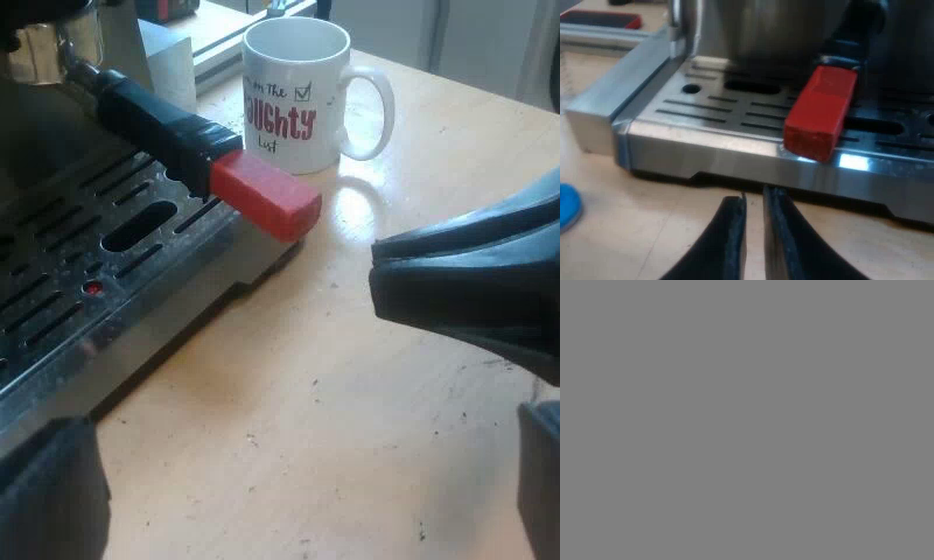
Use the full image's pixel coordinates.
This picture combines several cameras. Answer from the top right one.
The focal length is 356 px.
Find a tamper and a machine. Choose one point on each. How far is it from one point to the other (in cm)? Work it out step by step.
Tamper: at (568, 205), depth: about 29.2 cm
Machine: at (706, 148), depth: about 28.9 cm
Gap across the image: about 12.1 cm
Depth gap = 29.2 - 28.9 = 0.3 cm
Straight-line distance = sqrt(gap across the image^2 + depth gap^2) = sqrt(12.1^2 + 0.3^2) = 12.1 cm
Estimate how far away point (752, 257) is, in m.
0.267
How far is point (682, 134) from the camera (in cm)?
29.7
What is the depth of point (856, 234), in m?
0.280
